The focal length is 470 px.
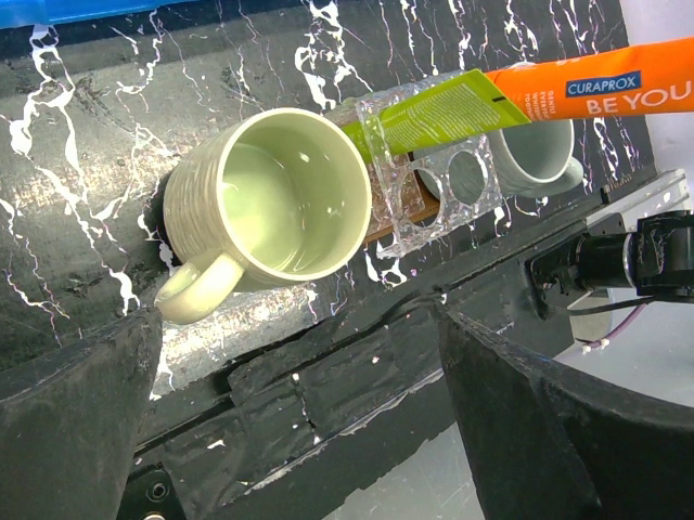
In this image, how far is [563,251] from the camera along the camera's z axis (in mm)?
556

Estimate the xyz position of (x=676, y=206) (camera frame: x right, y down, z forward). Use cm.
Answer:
(47.8, -7.8, 72.3)

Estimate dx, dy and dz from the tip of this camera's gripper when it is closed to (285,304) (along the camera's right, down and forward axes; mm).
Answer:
(-32, 16, 212)

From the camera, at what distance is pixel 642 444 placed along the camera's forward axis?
0.064 metres

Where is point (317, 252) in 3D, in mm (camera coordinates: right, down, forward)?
(-19, -4, 284)

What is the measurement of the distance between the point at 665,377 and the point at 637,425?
75.5 centimetres

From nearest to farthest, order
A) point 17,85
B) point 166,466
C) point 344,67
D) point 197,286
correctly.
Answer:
point 197,286, point 17,85, point 166,466, point 344,67

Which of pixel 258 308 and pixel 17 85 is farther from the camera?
pixel 258 308

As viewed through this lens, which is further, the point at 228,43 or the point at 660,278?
the point at 660,278

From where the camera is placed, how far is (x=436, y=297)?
0.454m

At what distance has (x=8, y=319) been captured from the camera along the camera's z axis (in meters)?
0.257

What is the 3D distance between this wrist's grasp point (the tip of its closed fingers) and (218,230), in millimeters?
94

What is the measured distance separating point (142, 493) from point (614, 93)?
0.354 m

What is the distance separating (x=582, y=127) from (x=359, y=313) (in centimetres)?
40.4

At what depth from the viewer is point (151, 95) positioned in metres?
0.310

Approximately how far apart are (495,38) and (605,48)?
0.224 meters

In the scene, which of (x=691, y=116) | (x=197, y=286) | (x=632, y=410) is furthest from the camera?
(x=691, y=116)

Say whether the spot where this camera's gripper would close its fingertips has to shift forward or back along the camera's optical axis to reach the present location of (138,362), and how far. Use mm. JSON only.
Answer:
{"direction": "back", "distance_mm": 25}

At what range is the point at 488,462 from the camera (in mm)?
114

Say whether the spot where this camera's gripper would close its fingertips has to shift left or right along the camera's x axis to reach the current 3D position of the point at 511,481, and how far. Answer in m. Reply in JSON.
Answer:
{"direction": "right", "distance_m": 0.050}

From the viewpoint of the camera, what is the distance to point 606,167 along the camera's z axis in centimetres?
63.1

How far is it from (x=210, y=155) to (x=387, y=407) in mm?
275

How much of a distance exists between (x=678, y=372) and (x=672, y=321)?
7.4 cm

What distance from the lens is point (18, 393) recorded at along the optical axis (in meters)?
0.075

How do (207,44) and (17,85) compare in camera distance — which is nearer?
(17,85)

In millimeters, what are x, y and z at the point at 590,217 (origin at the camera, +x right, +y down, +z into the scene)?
(302, -53, 609)

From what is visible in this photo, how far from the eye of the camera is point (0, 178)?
258 millimetres
